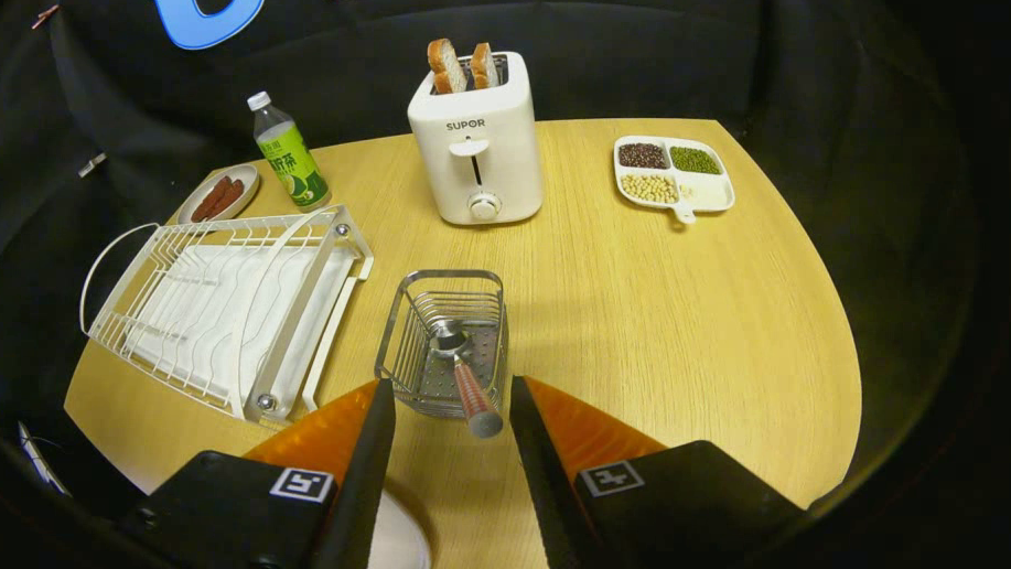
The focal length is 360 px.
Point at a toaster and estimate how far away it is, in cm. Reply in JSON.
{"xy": [475, 127], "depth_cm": 30.3}
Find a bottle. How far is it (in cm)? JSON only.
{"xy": [275, 127], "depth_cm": 39.9}
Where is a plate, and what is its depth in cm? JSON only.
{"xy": [240, 173], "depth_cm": 63.0}
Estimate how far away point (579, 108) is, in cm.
61.5
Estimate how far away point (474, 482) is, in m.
0.204
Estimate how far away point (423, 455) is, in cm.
22.8
